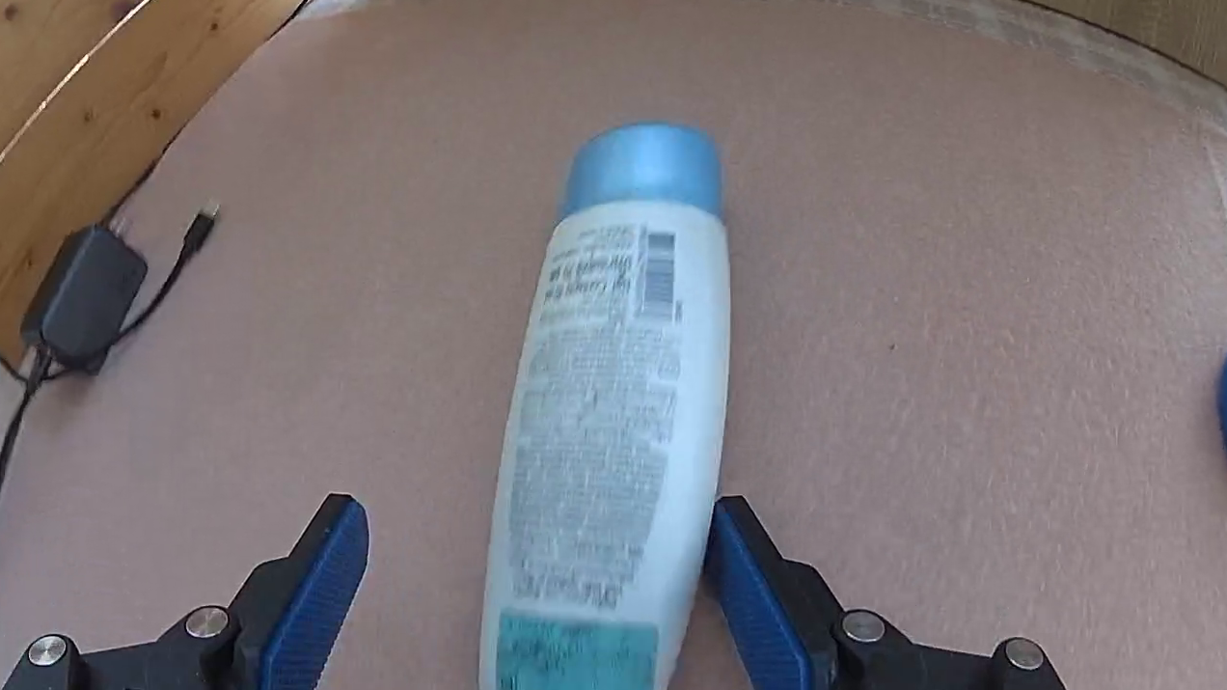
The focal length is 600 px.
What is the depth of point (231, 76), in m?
0.35
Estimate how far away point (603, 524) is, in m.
0.10
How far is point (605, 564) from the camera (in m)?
0.10
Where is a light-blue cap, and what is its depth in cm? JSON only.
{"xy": [645, 171], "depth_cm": 12.9}
